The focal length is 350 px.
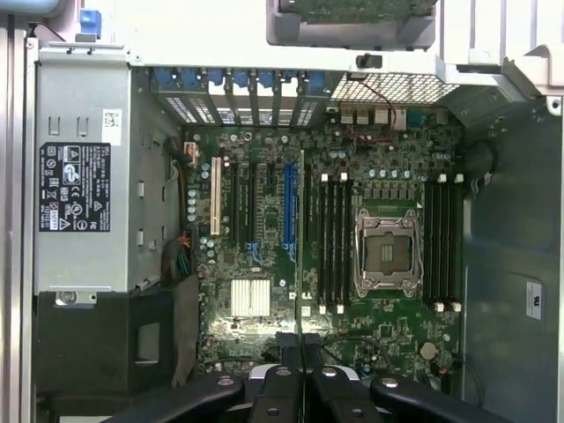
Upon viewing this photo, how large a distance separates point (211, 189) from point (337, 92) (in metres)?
0.171

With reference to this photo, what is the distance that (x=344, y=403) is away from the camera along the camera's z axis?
0.083m

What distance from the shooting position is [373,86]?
32.2 centimetres

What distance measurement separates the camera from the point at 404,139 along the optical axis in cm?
40.6

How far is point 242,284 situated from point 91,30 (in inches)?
10.72

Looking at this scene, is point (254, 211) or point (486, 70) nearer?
point (486, 70)

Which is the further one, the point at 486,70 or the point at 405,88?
the point at 405,88

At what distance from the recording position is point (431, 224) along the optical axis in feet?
1.329

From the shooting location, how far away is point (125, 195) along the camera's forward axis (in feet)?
0.820

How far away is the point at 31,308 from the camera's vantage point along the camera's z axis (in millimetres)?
241

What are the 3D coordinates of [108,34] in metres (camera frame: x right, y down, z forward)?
(-0.205, -0.215, 0.409)

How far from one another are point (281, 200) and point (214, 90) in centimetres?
15.1

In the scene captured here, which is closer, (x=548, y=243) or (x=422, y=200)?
(x=548, y=243)

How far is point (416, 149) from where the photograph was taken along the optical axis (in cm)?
40.7

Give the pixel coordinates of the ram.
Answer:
(301, 248)

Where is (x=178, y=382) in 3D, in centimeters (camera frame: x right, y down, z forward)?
(-9.0, 14.6, 30.2)

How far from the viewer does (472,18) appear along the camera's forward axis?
1.413 feet

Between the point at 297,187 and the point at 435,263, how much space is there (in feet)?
0.609
